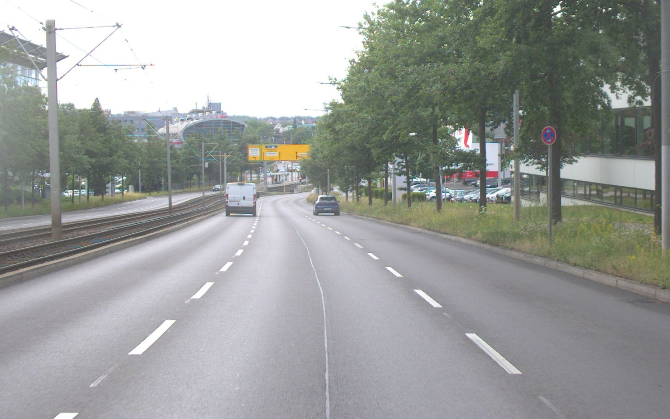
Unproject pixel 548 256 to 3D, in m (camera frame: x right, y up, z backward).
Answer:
(4.58, -1.00, -26.44)

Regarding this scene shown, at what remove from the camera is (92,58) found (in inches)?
1656

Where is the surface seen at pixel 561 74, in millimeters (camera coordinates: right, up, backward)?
(5624, 3322, -30577)

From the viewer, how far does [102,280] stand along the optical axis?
65.5ft

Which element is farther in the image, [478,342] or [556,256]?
[556,256]

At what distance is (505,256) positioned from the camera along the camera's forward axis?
2885 cm

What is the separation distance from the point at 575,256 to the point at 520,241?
22.4ft

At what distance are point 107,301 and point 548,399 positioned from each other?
880cm

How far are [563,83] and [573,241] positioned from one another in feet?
25.9

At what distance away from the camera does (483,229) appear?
37524 millimetres

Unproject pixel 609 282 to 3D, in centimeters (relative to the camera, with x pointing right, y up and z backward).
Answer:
(462, -121, -2074)

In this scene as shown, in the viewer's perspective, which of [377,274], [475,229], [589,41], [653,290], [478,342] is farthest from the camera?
[475,229]

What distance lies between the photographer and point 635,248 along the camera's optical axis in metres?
22.9

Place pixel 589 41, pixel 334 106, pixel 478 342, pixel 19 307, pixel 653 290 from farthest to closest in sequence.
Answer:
1. pixel 334 106
2. pixel 589 41
3. pixel 653 290
4. pixel 19 307
5. pixel 478 342

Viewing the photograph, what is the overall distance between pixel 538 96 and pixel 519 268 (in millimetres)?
10220

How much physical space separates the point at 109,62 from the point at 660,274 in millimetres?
27178

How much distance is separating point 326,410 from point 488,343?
421 centimetres

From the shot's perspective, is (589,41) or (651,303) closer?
(651,303)

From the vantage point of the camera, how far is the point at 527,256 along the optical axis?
28.4m

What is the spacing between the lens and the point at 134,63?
42.2 m

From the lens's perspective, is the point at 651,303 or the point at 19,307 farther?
the point at 651,303

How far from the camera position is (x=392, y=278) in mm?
21670

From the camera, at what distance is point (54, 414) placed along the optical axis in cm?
829
